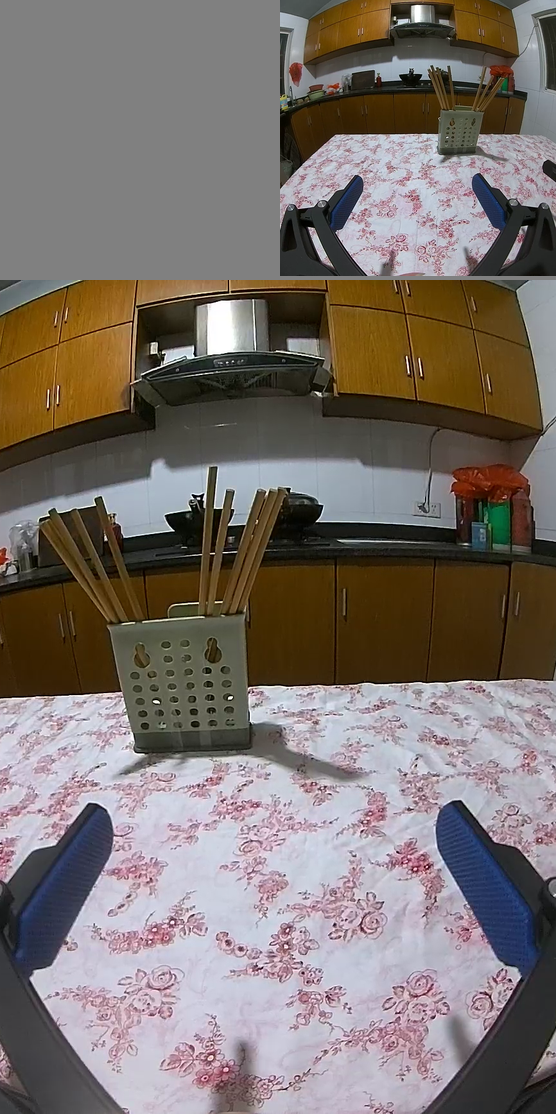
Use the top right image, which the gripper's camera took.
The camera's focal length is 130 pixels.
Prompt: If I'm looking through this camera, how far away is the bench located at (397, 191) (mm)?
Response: 268 millimetres

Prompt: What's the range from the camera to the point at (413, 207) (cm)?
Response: 22.9 centimetres

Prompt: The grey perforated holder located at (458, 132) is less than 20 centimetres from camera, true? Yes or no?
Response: No

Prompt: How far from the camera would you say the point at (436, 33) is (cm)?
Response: 141.1 centimetres

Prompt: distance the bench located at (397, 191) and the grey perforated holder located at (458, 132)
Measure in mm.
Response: 243 millimetres

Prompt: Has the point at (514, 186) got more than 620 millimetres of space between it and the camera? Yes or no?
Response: No

